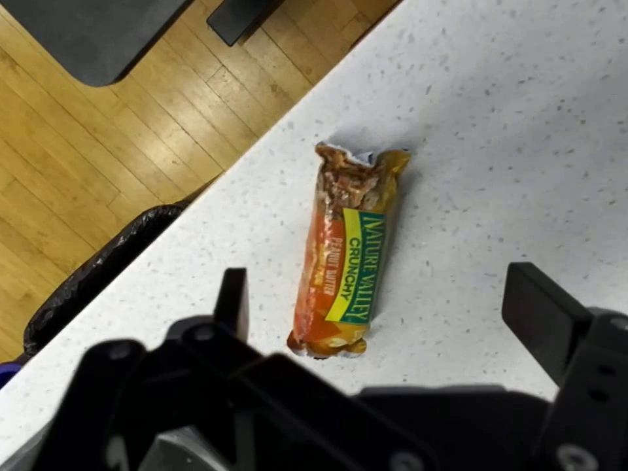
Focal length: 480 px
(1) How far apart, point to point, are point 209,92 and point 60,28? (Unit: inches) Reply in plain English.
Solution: Just about 32.1 in.
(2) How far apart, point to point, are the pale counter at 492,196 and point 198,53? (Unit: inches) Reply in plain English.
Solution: Just about 36.8 in.
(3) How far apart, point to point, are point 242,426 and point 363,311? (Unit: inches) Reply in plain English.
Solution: Just about 6.7 in.
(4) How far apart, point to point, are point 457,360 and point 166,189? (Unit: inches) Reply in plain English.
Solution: Just about 38.8 in.
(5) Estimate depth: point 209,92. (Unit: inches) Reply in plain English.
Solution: 42.1 in or so.
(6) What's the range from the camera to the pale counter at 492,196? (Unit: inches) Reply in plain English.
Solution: Its depth is about 10.3 in.
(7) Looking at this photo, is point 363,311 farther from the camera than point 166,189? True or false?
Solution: False
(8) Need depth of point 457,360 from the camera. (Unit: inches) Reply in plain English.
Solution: Looks like 11.8 in.
